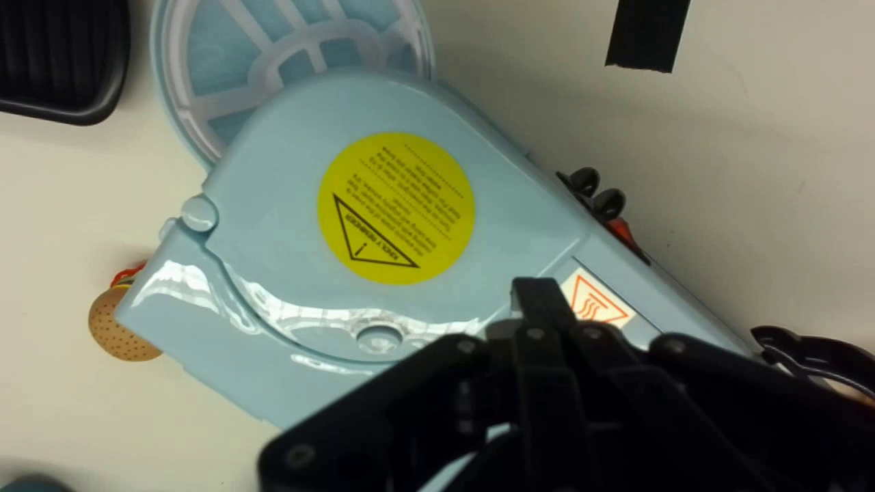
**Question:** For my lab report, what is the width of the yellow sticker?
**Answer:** 6.6 cm

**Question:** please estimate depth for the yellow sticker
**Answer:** 20.8 cm

